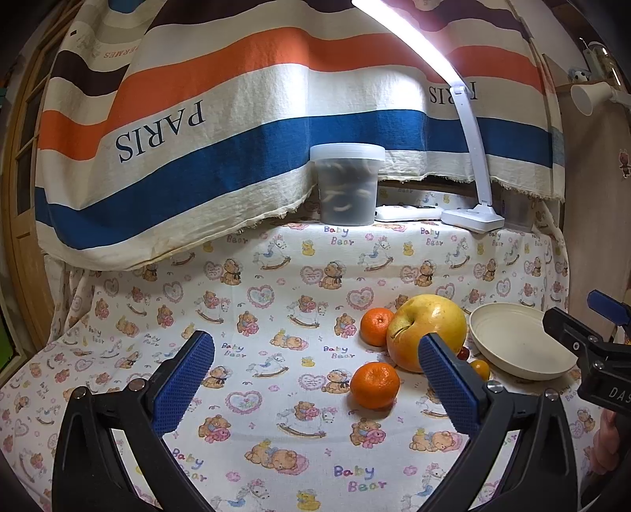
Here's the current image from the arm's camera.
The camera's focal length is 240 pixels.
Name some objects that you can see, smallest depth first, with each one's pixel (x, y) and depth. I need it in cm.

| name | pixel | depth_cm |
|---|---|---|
| small yellow fruit | [482, 368] | 19.2 |
| small yellow fruit | [422, 315] | 21.9 |
| plastic bucket with lid | [347, 173] | 28.5 |
| white power strip | [388, 213] | 33.8 |

